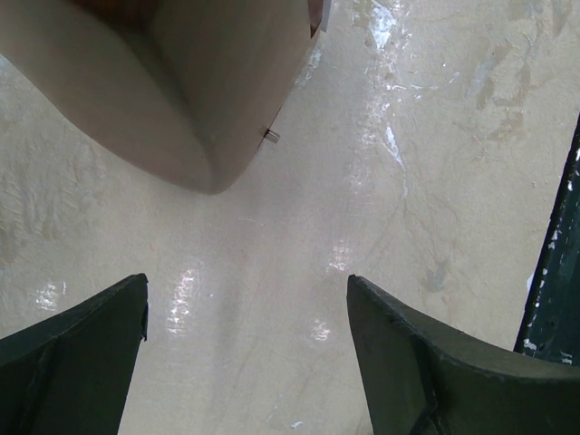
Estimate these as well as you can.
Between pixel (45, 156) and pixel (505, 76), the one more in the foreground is pixel (45, 156).
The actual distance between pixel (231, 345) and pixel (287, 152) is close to 5.0 inches.
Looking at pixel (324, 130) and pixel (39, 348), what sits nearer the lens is pixel (39, 348).
